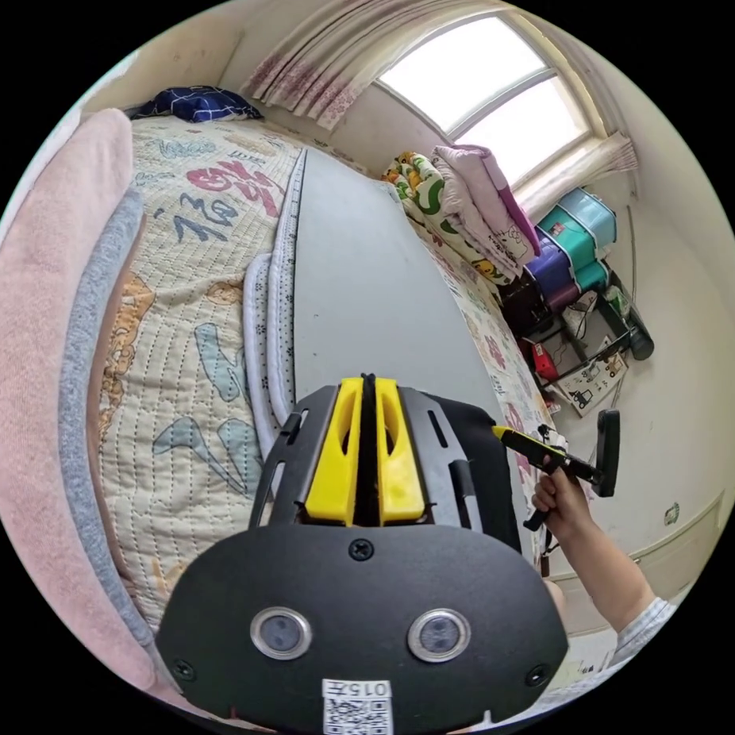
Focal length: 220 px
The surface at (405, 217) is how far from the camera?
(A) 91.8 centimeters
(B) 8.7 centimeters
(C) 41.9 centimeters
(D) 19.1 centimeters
(A) 91.8 centimeters
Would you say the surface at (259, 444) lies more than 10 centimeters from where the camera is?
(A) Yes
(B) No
(A) Yes
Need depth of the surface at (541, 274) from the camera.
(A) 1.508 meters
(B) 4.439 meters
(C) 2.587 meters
(A) 1.508 meters
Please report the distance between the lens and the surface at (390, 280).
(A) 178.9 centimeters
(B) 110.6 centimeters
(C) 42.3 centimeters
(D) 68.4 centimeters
(C) 42.3 centimeters
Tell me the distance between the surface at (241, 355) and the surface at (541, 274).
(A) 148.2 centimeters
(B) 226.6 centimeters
(B) 226.6 centimeters
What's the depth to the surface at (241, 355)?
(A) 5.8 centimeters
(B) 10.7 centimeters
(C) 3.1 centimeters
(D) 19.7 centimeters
(D) 19.7 centimeters
